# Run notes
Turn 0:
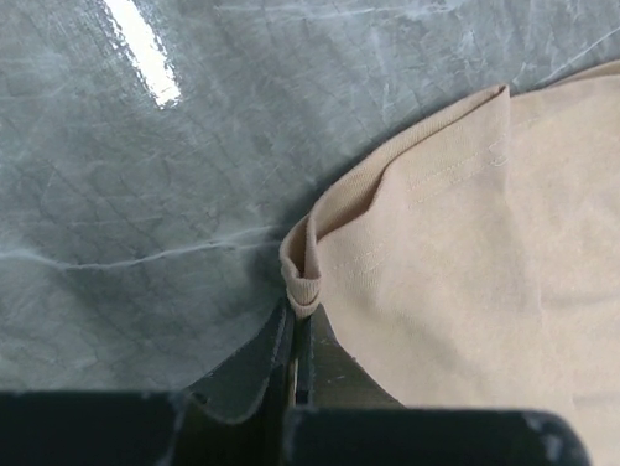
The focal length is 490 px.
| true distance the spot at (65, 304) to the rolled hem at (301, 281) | 6.7 centimetres |
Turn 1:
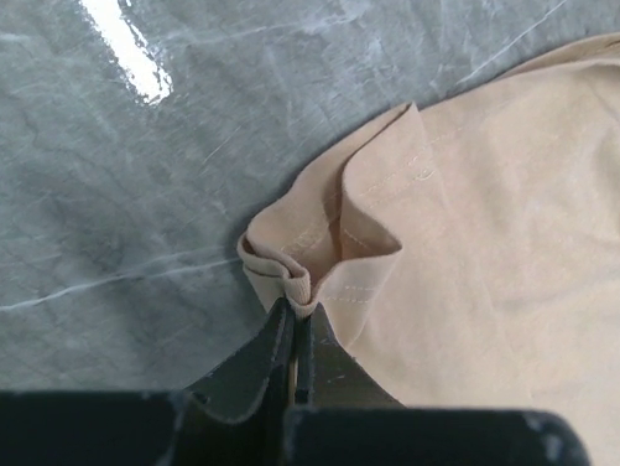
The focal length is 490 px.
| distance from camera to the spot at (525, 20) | 19.6 centimetres |
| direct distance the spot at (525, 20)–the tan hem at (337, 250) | 12.2 centimetres |
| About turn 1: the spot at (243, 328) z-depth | 17.1 centimetres |
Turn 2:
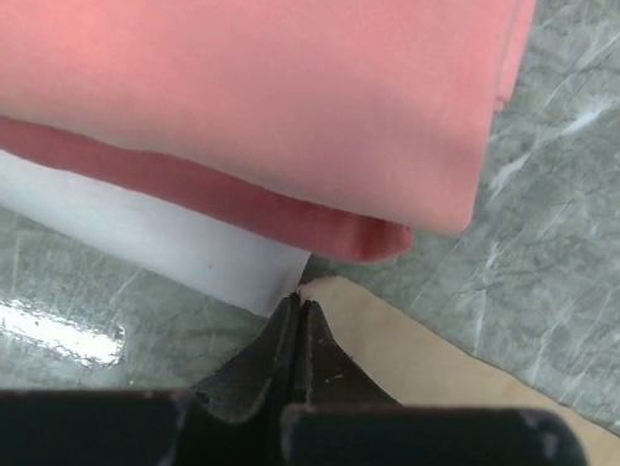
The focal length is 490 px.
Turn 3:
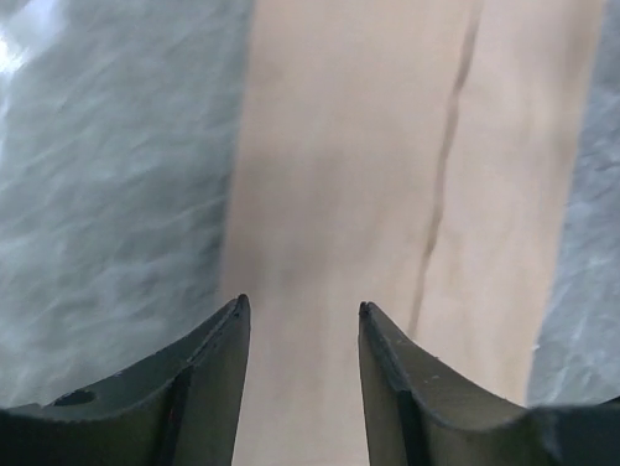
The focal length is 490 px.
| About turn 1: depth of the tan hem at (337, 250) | 18.1 centimetres |
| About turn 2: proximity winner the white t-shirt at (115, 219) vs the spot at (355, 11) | The spot at (355, 11) |
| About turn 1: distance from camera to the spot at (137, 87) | 13.9 centimetres |
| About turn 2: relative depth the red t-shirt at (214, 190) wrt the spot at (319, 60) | 4.1 centimetres |
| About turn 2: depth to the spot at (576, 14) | 18.9 centimetres |
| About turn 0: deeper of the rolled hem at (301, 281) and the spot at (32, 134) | The rolled hem at (301, 281) |
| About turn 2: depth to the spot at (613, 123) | 19.8 centimetres |
